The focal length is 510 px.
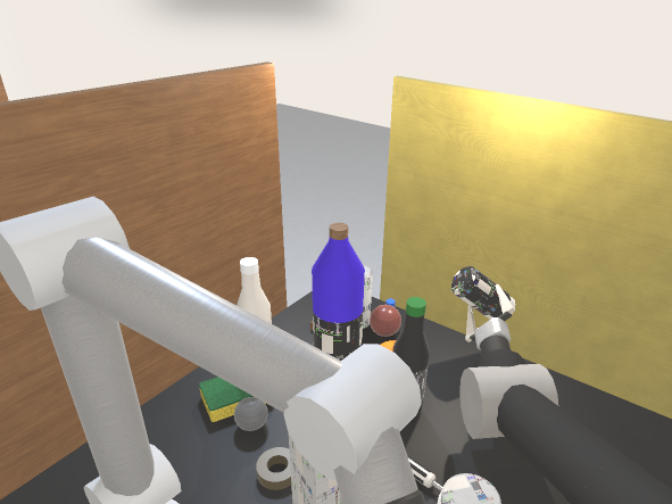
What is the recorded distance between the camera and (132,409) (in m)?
0.535

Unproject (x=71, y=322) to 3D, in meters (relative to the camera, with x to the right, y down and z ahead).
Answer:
(-0.228, 0.062, 0.452)

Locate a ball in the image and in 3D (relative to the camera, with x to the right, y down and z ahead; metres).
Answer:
(250,413), at (-0.135, 0.259, 0.807)

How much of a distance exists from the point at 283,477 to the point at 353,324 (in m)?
0.262

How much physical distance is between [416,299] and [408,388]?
0.393m

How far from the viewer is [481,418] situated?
70.8cm

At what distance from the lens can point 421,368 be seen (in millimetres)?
790

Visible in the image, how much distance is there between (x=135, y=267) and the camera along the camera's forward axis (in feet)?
1.362

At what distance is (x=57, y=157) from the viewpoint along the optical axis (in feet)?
2.701

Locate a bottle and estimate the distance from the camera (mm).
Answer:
(338,296), 816 mm

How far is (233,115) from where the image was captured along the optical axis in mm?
1077

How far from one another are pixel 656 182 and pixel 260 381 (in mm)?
935

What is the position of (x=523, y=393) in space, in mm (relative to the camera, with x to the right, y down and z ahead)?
(267, 200, 693)

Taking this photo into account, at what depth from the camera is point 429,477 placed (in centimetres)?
72.6

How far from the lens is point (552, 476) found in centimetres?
56.8
